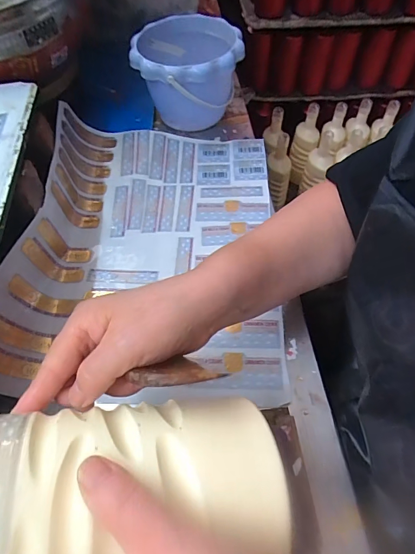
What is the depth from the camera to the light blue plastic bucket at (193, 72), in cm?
58.4
